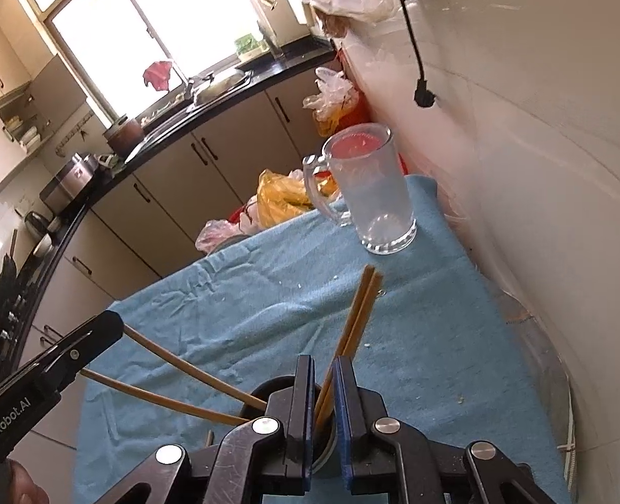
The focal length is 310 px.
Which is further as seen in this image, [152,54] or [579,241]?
[152,54]

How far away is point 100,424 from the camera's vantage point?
0.387m

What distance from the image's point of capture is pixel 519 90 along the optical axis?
244mm

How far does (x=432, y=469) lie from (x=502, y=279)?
55.6 cm

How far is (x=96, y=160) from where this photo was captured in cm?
154.9

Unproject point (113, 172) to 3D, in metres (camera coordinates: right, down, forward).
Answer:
(-1.052, -0.455, 1.396)

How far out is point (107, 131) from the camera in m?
1.411

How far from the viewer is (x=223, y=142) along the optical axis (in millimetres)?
1293

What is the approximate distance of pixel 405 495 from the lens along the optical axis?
4.8 cm

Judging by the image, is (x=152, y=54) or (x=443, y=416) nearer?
(x=443, y=416)

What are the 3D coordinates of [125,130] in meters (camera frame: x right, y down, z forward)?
(-1.034, -0.716, 1.444)

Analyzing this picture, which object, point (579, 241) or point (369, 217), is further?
point (369, 217)

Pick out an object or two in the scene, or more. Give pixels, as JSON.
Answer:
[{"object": "cup", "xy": [268, 389]}]

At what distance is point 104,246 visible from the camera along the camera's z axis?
137.7cm

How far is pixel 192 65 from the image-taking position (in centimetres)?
148.7

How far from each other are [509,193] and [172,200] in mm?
1447

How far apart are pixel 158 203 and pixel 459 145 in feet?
4.573

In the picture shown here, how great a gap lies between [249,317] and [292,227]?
0.167 meters
